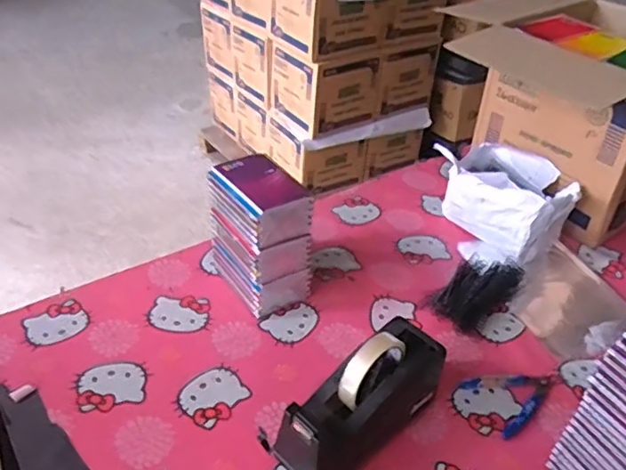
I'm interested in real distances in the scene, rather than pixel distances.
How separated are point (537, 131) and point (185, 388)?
715mm

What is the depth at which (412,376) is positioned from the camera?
25.89 inches

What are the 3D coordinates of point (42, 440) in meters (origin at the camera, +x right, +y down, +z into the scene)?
(-0.306, 0.231, 0.668)

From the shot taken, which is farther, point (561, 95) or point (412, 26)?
point (412, 26)

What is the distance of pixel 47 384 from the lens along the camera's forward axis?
0.72m

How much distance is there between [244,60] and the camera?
261.2cm

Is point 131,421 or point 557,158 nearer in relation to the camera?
point 131,421

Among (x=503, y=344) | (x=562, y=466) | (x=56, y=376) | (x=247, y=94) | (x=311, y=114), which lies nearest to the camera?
(x=562, y=466)

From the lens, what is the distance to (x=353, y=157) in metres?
2.50

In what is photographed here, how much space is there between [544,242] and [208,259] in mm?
532

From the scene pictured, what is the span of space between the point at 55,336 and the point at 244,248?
10.95 inches

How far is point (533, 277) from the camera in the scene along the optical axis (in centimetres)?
97.7

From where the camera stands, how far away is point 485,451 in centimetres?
67.7

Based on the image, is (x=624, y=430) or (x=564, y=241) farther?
(x=564, y=241)

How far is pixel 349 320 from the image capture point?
83.6 centimetres

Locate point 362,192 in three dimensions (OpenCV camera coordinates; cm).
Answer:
(9.2, -7.9, 110.6)

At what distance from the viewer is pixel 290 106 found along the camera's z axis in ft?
7.94

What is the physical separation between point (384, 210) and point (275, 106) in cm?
155.6

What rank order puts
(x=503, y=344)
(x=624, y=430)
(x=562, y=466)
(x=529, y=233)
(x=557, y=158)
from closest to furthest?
(x=624, y=430)
(x=562, y=466)
(x=503, y=344)
(x=529, y=233)
(x=557, y=158)

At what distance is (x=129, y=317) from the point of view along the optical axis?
0.82 meters

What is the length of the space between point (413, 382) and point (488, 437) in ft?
0.41

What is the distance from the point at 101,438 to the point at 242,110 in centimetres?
236.4

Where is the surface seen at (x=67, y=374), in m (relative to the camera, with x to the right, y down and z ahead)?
(-0.305, 0.173, 0.735)
